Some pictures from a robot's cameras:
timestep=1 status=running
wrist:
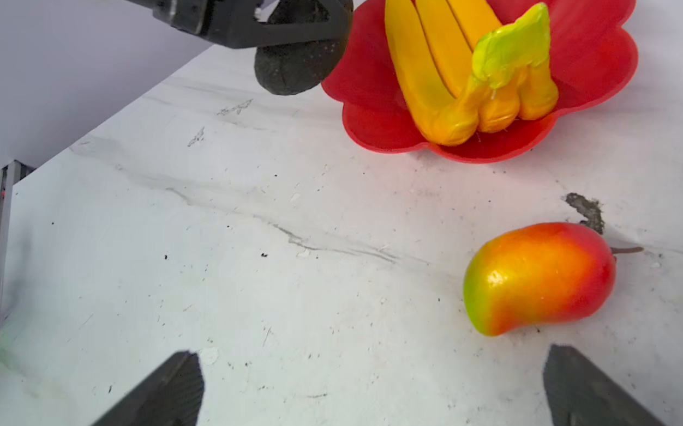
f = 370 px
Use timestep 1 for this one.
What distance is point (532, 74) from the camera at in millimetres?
211 millimetres
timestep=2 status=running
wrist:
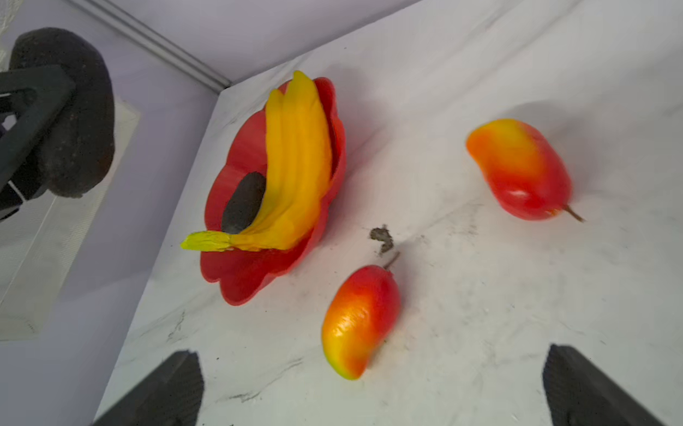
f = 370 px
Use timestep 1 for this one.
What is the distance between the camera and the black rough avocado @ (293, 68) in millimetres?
229 millimetres
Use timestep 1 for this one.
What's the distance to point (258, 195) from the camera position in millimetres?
354 millimetres
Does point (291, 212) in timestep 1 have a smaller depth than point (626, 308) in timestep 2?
nope
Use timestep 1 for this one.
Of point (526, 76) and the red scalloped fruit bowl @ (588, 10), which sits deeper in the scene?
the red scalloped fruit bowl @ (588, 10)
